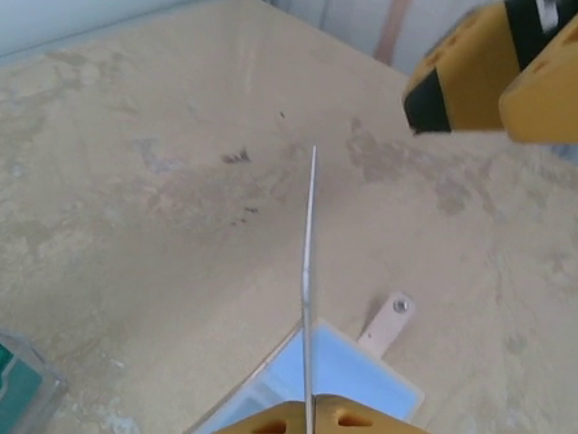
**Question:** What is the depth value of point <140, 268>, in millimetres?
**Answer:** 404 millimetres

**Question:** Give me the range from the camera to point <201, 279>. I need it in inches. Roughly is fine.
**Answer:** 16 inches

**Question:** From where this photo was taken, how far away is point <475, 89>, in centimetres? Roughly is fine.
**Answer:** 21 centimetres

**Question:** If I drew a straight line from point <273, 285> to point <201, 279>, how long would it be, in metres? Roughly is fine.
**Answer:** 0.06 metres

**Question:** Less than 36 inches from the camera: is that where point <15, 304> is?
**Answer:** yes

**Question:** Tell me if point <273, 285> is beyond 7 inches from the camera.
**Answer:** yes

